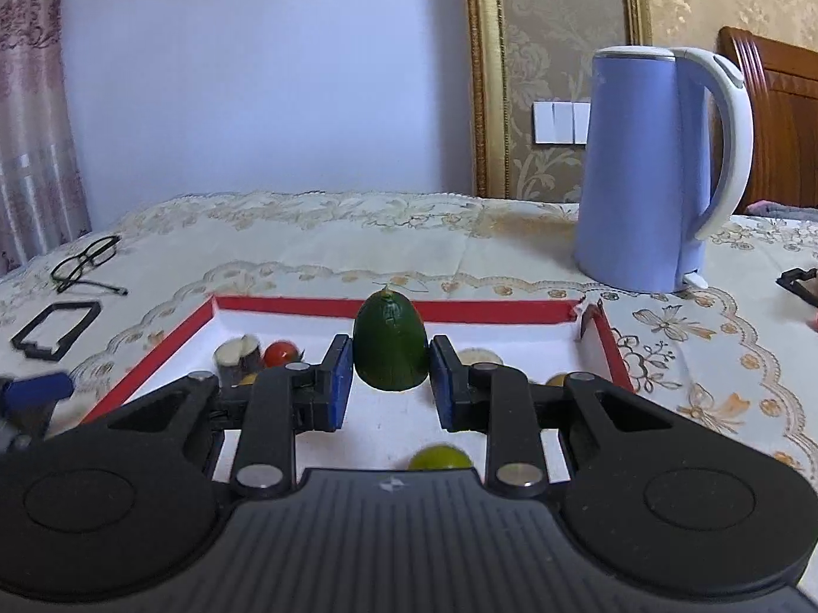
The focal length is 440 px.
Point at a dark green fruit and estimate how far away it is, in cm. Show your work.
Location: (390, 343)
Edge pixels: (353, 341), (426, 337)
Size in the image = √((426 - 353)² + (341 - 337)²) = 73 px
True size ≈ 2.3 cm
Distance = focal length · true size / size in the image = 440 · 2.3 / 73 = 13.9 cm
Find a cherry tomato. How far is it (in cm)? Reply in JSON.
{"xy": [282, 351], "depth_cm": 30.3}
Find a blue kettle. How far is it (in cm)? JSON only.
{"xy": [650, 210], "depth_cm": 35.7}
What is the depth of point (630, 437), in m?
0.060
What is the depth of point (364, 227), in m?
0.614
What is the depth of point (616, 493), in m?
0.048
